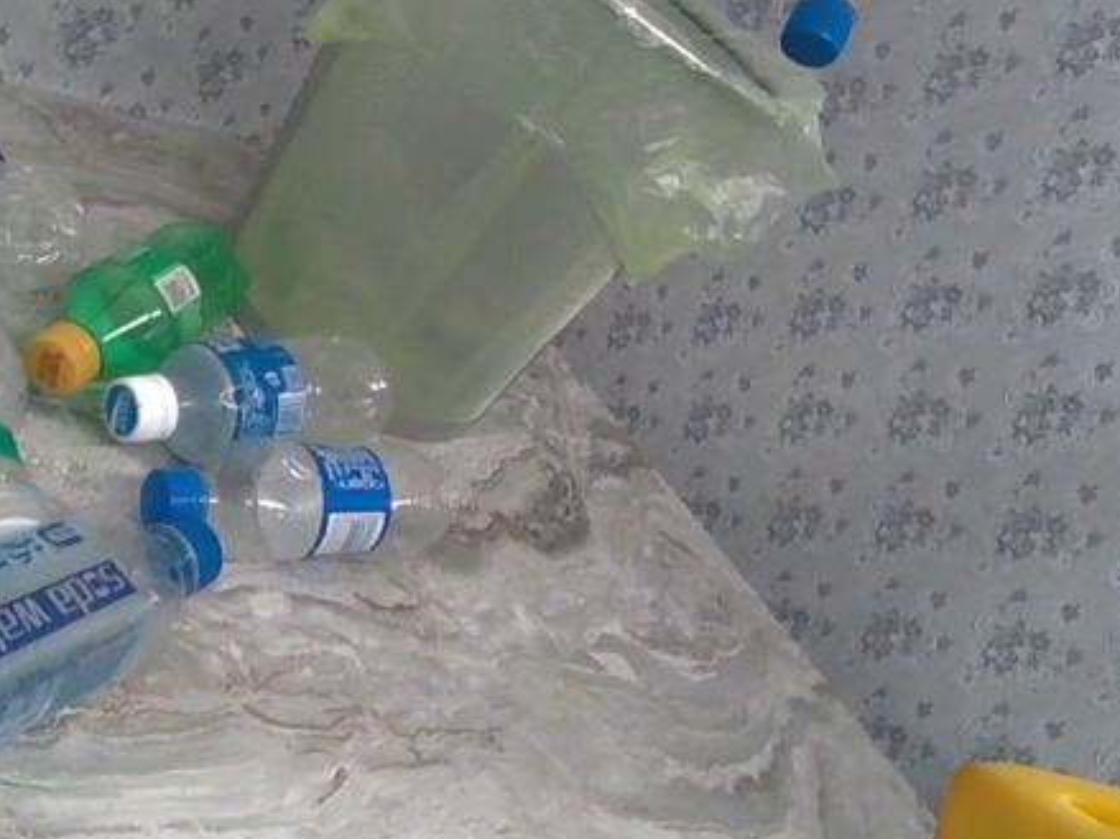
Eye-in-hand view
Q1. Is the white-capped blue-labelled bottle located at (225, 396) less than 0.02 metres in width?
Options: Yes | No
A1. No

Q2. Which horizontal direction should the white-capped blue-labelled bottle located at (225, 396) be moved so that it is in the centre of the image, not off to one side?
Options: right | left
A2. right

